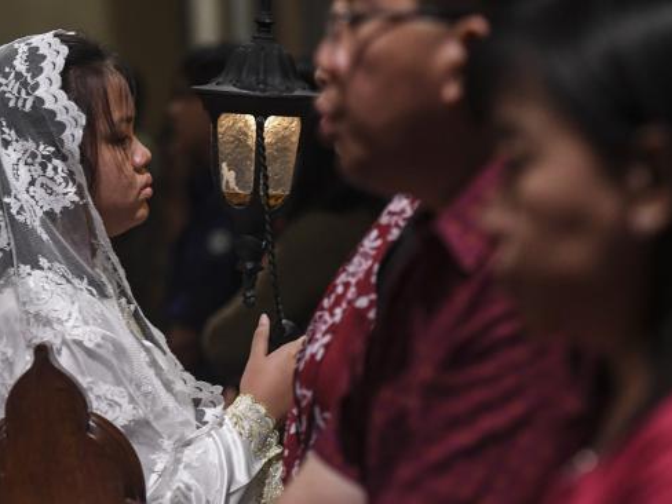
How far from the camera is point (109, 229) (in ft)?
22.5

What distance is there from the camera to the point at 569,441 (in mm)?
3586

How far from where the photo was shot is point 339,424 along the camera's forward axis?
4.13 metres

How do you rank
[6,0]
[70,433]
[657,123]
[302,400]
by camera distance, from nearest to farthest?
1. [657,123]
2. [302,400]
3. [70,433]
4. [6,0]

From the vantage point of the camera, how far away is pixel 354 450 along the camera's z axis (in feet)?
13.5

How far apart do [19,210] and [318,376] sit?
1.78m

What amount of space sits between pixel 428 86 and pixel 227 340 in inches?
198

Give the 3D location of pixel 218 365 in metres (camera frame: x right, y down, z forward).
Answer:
(-0.32, 0.31, 9.26)

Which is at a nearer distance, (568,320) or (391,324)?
(568,320)

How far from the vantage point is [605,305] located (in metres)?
3.32

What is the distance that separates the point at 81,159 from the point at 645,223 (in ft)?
11.7

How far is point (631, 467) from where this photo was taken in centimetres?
317

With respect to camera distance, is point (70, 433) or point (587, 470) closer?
point (587, 470)

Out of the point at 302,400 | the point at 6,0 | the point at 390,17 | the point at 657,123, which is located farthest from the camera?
the point at 6,0

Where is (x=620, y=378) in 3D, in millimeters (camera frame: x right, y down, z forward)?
(287, 127, 3445)

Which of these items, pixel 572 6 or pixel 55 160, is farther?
pixel 55 160

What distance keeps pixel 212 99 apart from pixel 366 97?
2727 mm

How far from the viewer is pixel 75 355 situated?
6.28m

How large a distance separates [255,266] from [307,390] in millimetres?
1879

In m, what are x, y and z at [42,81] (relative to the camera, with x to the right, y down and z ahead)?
(-0.57, -0.33, 6.62)

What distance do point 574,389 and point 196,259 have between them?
7.99 meters

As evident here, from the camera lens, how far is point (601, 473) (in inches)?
128

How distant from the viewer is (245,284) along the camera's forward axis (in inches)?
267
